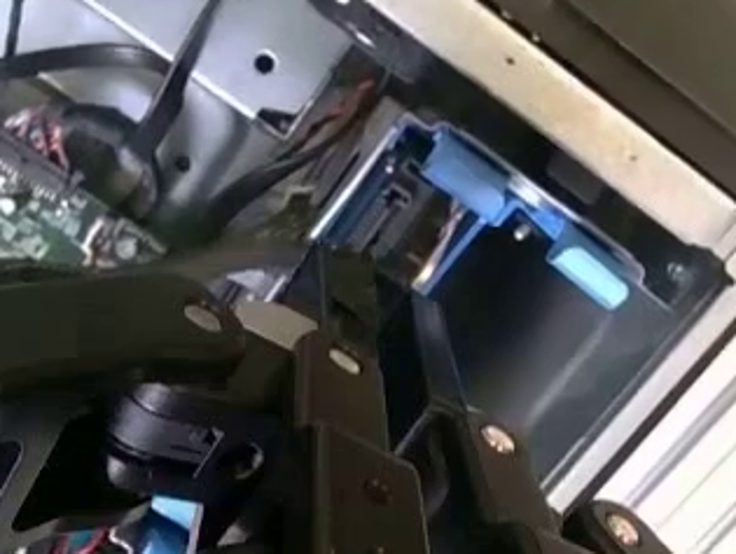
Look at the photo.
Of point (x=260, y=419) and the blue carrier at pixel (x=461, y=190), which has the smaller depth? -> Point (x=260, y=419).
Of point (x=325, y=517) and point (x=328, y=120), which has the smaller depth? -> Point (x=325, y=517).
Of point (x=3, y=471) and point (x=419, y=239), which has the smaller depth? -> Point (x=3, y=471).
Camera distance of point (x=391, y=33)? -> 184 mm.
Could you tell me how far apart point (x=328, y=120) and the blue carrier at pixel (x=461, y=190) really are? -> 69 mm.
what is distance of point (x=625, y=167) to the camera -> 166 mm.
